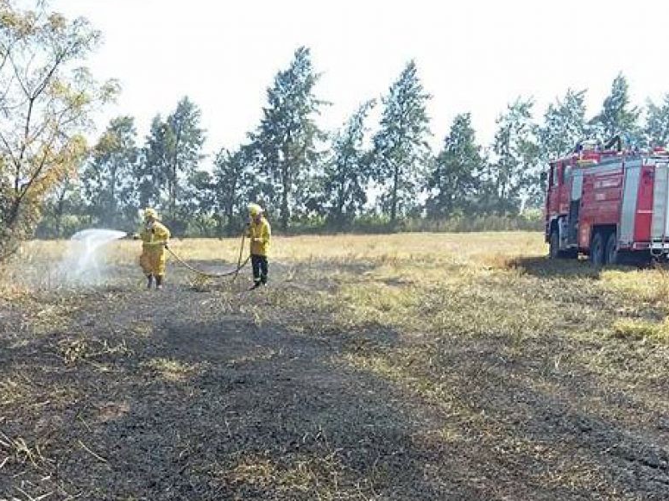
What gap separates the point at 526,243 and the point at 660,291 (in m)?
21.1

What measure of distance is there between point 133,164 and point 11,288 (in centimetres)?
5393

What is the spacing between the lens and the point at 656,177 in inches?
656

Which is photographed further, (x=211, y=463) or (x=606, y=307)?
(x=606, y=307)

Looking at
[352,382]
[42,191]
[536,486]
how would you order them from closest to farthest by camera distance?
1. [536,486]
2. [352,382]
3. [42,191]

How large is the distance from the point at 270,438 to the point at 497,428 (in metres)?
1.64

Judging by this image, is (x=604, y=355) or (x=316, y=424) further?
(x=604, y=355)

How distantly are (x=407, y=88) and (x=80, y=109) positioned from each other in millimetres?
46835

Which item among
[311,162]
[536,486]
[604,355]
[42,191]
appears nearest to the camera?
[536,486]

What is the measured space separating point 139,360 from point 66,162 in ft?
33.9

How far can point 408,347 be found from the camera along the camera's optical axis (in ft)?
27.5

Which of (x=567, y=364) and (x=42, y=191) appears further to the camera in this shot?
(x=42, y=191)

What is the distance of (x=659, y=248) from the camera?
16.7 metres

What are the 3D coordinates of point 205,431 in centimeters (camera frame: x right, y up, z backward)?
(-92, -128, -524)

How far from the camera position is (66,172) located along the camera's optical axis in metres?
16.7

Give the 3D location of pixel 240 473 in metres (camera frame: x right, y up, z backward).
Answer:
(-0.56, -1.34, -4.42)

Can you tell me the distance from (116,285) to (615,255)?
11.5 m

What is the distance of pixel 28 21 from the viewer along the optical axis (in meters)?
16.2

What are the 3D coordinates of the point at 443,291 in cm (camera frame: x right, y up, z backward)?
(200, -76, -1364)

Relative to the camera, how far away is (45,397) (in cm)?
613

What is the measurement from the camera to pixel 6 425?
17.6 feet

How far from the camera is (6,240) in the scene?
1595 cm

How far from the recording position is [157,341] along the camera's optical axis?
8656 mm
